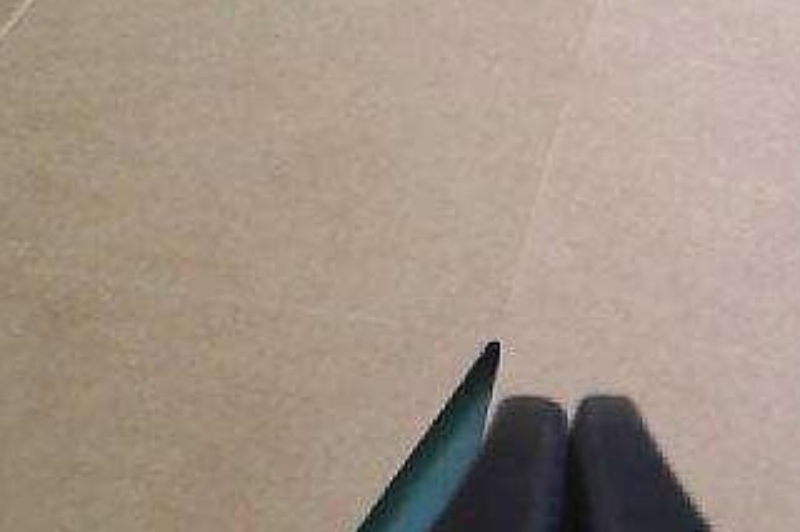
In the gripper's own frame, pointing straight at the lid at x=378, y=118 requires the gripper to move down.
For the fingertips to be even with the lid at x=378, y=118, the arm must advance 0.245 meters.
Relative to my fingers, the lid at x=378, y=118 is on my left.
